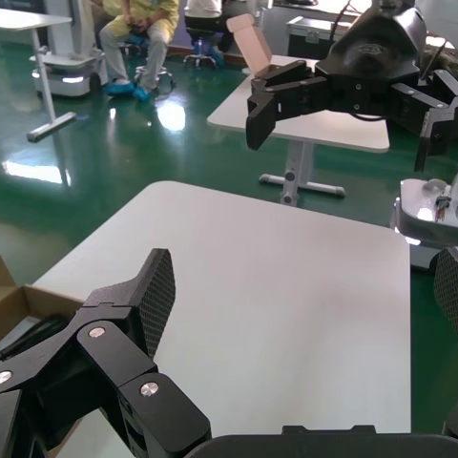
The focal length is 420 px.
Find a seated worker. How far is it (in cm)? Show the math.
Pixel: (151, 24)
Edges: (102, 50), (166, 50)
Size in the image = 166 − 102 = 64 px
Real size ≈ 58.2 cm
Depth = focal length × real size / size in the image = 420 × 58.2 / 64 = 381.9 cm
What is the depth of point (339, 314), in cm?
66.1
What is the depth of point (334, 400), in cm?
53.1
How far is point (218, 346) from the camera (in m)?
0.587
